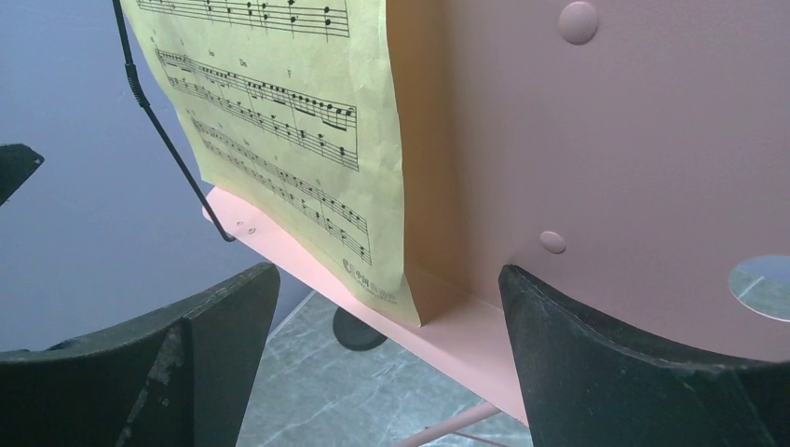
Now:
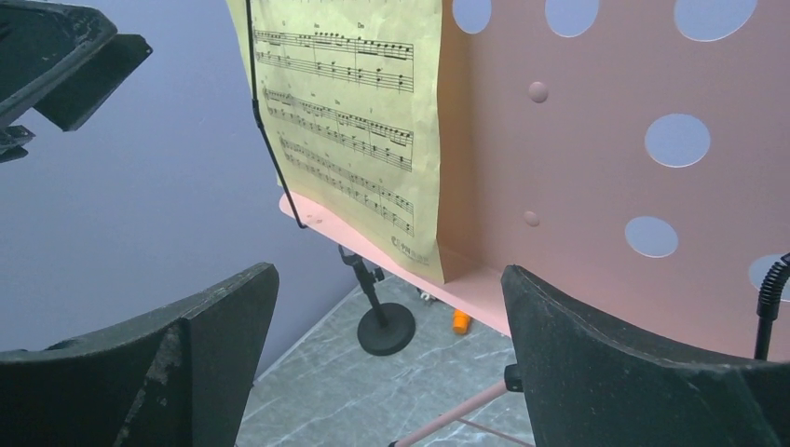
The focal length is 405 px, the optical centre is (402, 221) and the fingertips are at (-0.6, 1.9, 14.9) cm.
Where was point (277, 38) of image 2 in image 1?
out of view
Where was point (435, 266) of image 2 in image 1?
[406, 305]
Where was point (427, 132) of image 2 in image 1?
[377, 107]
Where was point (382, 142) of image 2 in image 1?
[312, 124]
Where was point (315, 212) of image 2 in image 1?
[247, 218]
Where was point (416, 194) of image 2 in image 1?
[369, 206]
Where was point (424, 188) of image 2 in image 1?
[380, 197]
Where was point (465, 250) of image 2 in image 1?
[447, 272]
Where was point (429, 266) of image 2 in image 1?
[397, 305]
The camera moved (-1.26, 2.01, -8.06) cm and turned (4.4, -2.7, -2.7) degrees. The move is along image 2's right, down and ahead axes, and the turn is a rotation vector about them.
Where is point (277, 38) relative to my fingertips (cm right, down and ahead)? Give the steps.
Match in image 1: out of view, so can't triangulate
Estimated depth ~ 26.6 cm
Right of the camera = (x - centre x) * depth / focal length = (277 - 402) * 26.6 / 405 = -8.2 cm
Down from the camera = (y - centre y) * depth / focal length = (38 - 221) * 26.6 / 405 = -12.0 cm
Offset = (right, down, depth) - fingertips = (-8.2, -12.0, 26.6) - (-0.6, 1.9, 14.9) = (-7.6, -13.9, 11.7) cm
Would the fingertips close on that exact spot? no
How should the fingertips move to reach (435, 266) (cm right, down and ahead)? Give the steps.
Match in image 1: (406, 305)
Lens distortion: small
Corrected for the turn = (406, 305) rotated by (-4.4, 2.7, 2.7) degrees = (421, 339)
Parallax in y = 339 - 266 = 73 px
Pixels from centre = 339 - 221 = 118 px
Depth = (focal length * move down - pixels from centre * move ahead) / parallax = (405 * 2.01 - 118 * (-8.06)) / 73 = (814.05 - (-951.08)) / 73 = 1765.13 / 73 = 24.2 cm
Right of the camera = (x - centre x) * depth / focal length = (435 - 402) * 24.2 / 405 = 2.0 cm
Down from the camera = (y - centre y) * depth / focal length = (266 - 221) * 24.2 / 405 = 2.7 cm
Offset = (right, down, depth) - fingertips = (2.0, 2.7, 24.2) - (-0.6, 1.9, 14.9) = (2.6, 0.8, 9.3) cm
Would the fingertips close on that exact spot? no
